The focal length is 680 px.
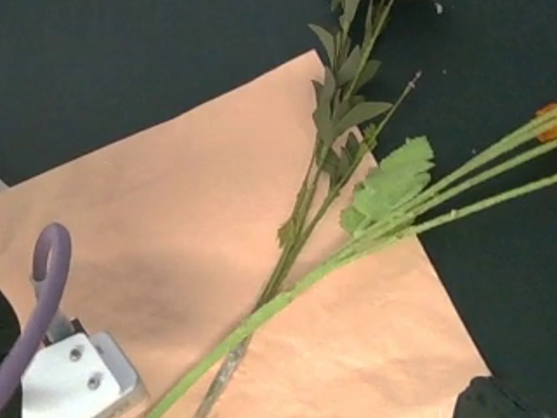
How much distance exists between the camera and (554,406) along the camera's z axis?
374 mm

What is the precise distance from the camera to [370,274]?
420mm

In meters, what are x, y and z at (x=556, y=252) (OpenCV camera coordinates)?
(0.150, 0.023, 0.403)

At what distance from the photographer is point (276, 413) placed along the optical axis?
15.73 inches

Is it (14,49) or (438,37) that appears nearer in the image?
(438,37)

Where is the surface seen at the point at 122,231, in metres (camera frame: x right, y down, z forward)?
(-0.110, 0.016, 0.469)

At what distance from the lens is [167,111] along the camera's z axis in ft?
1.644

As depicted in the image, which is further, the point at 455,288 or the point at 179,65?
the point at 179,65

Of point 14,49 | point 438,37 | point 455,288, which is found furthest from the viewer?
point 14,49

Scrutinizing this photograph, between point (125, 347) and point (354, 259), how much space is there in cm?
15.6

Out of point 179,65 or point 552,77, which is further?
point 179,65

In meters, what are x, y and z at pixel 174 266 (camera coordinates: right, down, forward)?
(-0.070, 0.038, 0.451)

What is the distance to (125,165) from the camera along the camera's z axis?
1.602ft

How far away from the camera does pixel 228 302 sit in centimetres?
43.3

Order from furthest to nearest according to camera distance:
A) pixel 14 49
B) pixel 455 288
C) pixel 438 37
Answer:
pixel 14 49 > pixel 438 37 > pixel 455 288

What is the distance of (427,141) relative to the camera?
17.48 inches

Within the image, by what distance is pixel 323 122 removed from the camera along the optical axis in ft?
1.460

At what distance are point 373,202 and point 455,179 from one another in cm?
5.0

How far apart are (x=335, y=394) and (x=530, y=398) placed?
99 mm

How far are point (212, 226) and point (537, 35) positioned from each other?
23.9cm

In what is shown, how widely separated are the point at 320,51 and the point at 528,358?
24.0cm

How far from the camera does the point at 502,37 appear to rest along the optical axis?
460 millimetres

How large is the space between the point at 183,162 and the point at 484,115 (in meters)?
0.199
